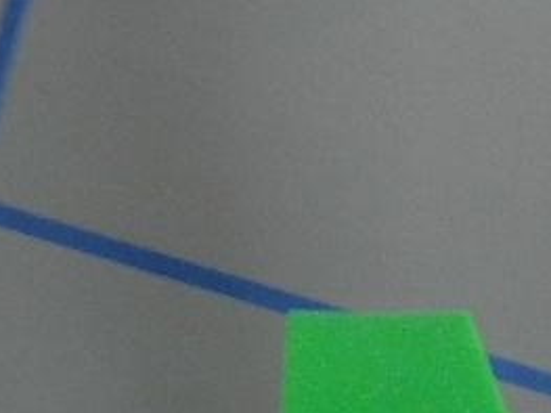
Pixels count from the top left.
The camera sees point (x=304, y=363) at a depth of 0.20 m.
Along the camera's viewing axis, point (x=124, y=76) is 0.41 m out.
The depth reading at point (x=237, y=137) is 0.42 m.
